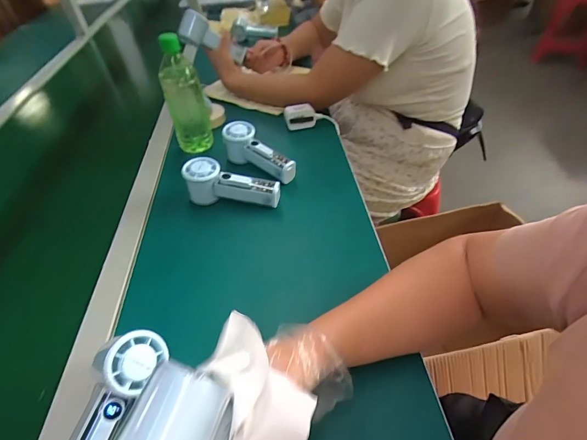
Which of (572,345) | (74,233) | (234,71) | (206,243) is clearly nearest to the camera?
(572,345)

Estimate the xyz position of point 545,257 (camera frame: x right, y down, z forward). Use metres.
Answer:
(0.197, 0.029, 0.264)

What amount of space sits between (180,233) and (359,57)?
0.456 metres

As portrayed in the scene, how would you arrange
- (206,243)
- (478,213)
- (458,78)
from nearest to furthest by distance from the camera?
(206,243), (458,78), (478,213)

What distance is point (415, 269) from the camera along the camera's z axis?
358 mm

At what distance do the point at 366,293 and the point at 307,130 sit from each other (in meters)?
0.438

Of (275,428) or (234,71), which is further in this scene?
(234,71)

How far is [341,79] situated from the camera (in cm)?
73.0

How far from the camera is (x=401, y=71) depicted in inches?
26.62

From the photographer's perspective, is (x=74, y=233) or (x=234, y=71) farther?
(x=74, y=233)

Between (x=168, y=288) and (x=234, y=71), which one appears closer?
(x=168, y=288)

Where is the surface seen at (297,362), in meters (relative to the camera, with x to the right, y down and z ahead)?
(0.003, 0.120, 0.287)

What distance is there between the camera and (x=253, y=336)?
0.898 ft

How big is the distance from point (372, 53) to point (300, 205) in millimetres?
316

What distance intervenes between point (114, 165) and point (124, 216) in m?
1.275

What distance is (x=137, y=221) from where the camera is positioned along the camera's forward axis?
1.740 ft

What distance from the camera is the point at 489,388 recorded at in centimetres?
64.3

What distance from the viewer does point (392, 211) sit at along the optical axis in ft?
3.091

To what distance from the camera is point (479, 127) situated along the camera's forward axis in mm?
866

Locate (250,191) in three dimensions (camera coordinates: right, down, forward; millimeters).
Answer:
(-65, -44, 520)

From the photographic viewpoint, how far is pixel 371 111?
2.669 feet

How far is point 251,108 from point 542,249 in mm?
664

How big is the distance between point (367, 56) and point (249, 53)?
32.7cm
